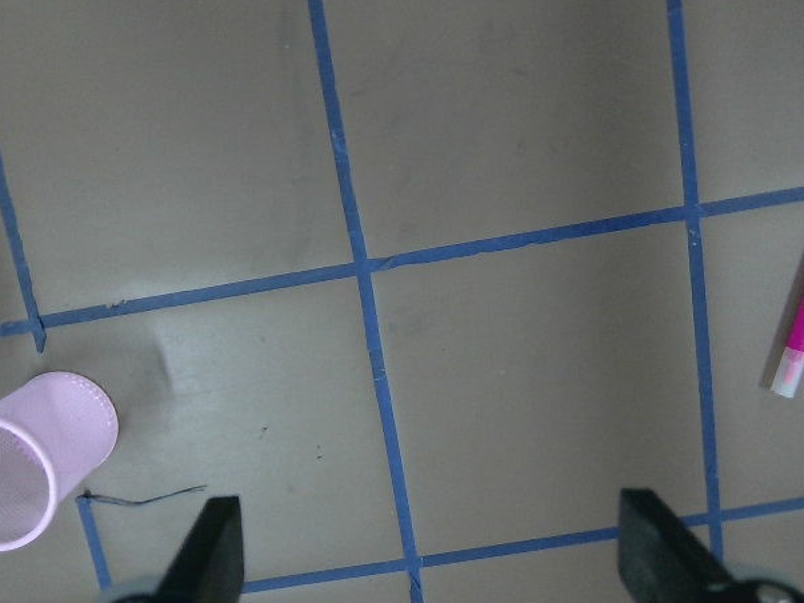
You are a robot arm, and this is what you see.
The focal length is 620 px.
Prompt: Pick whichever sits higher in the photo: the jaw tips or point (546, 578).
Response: the jaw tips

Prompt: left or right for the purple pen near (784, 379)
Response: right

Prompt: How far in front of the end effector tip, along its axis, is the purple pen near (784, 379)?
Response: 11.6 in

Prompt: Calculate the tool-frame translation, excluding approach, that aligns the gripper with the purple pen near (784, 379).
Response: 11.3 in right, then 1.8 in down

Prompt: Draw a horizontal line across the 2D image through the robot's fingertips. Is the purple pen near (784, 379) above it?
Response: yes

